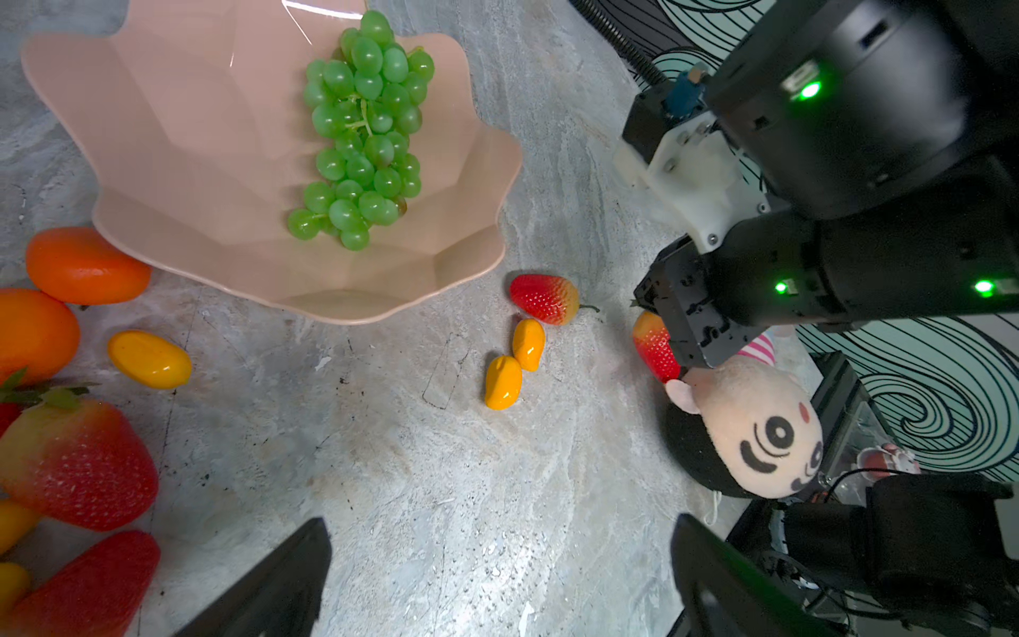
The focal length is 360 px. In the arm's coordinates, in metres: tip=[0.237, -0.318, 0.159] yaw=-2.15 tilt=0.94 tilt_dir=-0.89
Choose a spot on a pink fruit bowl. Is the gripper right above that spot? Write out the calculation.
Pink fruit bowl: at (175, 98)
Where the gripper would land: (403, 512)
Offset right in the image ≈ -0.161 m
Offset up in the image ≈ 0.211 m
Image right, in the arm's axes = (cos(yaw), sin(yaw)) = (cos(-2.15), sin(-2.15)) = (-0.547, -0.837)
Image up, in the arm's axes = (-sin(yaw), cos(yaw)) = (0.837, -0.547)
Move = offset right * image right + offset up * image up = -0.161 * (-0.547, -0.837) + 0.211 * (0.837, -0.547) = (0.265, 0.019) m
Goal = tip + move = (0.237, -0.318) + (0.265, 0.019) = (0.502, -0.299) m
Distance to move = sqrt(0.265^2 + 0.019^2) = 0.266 m
Lined up (within 0.02 m)? 0.266 >= 0.02, so no
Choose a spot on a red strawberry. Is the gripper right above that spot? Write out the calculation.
Red strawberry: at (86, 602)
Where the gripper would land: (403, 512)
Offset right in the image ≈ -0.127 m
Offset up in the image ≈ -0.028 m
Image right, in the arm's axes = (cos(yaw), sin(yaw)) = (cos(-2.15), sin(-2.15)) = (-0.547, -0.837)
Image up, in the arm's axes = (-sin(yaw), cos(yaw)) = (0.837, -0.547)
Move = offset right * image right + offset up * image up = -0.127 * (-0.547, -0.837) + (-0.028) * (0.837, -0.547) = (0.046, 0.122) m
Goal = tip + move = (0.237, -0.318) + (0.046, 0.122) = (0.283, -0.196) m
Distance to move = sqrt(0.046^2 + 0.122^2) = 0.130 m
Lined up (within 0.02 m)? 0.130 >= 0.02, so no
